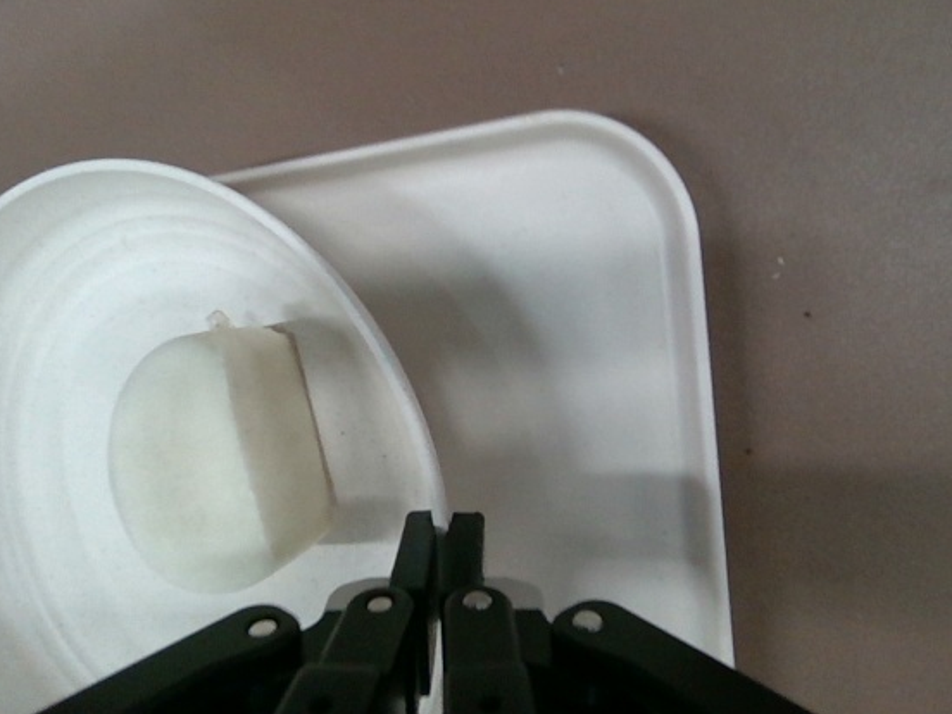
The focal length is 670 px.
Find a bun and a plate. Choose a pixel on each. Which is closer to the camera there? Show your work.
Bun: pixel (218, 450), depth ≈ 15.9 cm
Plate: pixel (37, 321), depth ≈ 20.0 cm
Depths: 15.9 < 20.0
Closer: bun
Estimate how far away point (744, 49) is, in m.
0.16
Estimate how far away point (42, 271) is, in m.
0.19
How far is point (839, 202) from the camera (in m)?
0.15
